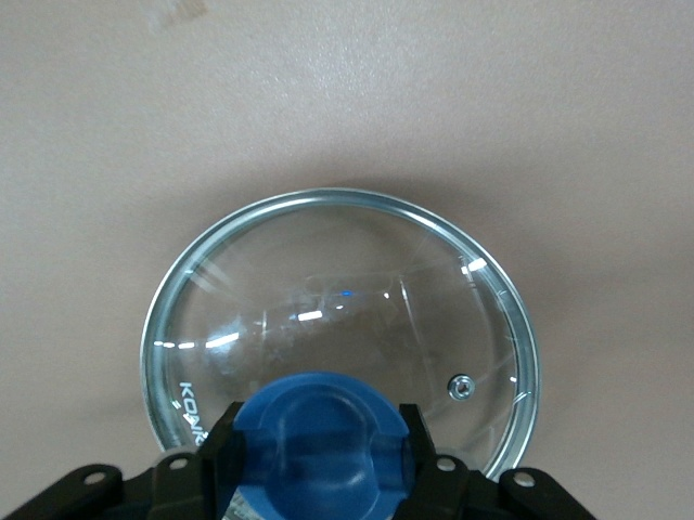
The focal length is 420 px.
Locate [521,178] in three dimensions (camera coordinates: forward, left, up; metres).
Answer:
(0.172, -0.070, 0.036)

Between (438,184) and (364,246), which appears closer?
(438,184)

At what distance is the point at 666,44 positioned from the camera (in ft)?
0.51

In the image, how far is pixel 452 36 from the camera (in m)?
0.15

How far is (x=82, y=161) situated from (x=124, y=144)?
19mm

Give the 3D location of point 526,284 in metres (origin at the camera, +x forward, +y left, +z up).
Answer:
(0.186, -0.078, -0.009)

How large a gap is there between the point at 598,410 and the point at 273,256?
6.90 inches

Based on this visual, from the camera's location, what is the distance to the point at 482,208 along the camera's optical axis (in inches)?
6.92

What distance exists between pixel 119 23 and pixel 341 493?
7.23 inches

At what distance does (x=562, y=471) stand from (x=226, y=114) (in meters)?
0.24

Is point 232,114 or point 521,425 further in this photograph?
point 521,425

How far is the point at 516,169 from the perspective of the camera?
0.560 feet

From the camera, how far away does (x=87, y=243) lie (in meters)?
0.18

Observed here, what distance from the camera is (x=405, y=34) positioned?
0.509ft

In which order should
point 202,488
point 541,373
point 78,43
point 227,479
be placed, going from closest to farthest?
point 202,488 → point 227,479 → point 78,43 → point 541,373

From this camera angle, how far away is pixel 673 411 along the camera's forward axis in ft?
0.68

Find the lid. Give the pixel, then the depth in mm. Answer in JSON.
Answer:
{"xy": [341, 313], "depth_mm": 201}

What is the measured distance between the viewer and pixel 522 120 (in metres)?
0.17
